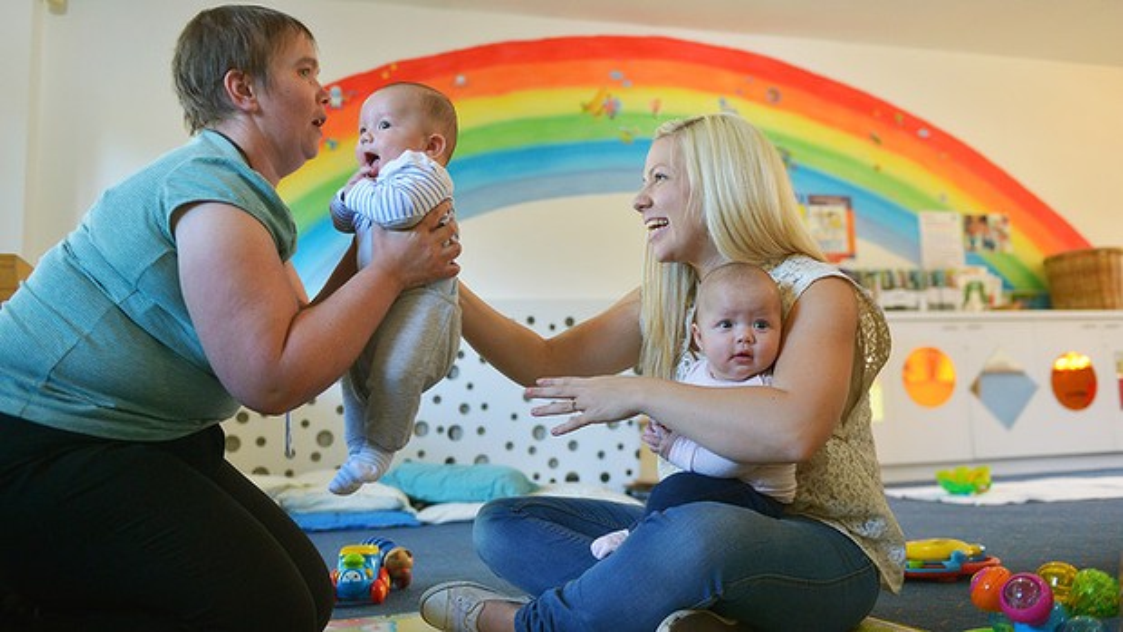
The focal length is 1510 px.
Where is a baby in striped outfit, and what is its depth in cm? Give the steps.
Position in the image: (419, 312)
Edges: (375, 478), (412, 84)
Size in pixels = sqrt((412 - 375)^2 + (478 - 84)^2) = 396 px
True size ≈ 64.9 cm
Distance from the camera = focal length * true size / size in pixels = 1510 * 64.9 / 396 = 247.5 cm
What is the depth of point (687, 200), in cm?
259.4
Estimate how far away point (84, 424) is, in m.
2.201
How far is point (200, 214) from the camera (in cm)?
217.0
